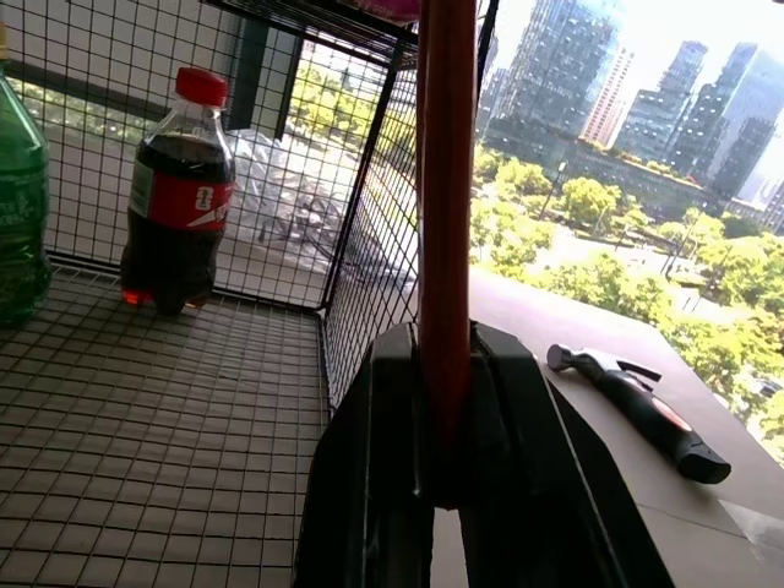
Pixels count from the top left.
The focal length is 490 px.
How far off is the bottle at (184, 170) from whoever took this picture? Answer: Approximately 27.8 centimetres.
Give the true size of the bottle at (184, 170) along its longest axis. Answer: Approximately 15.2 centimetres.
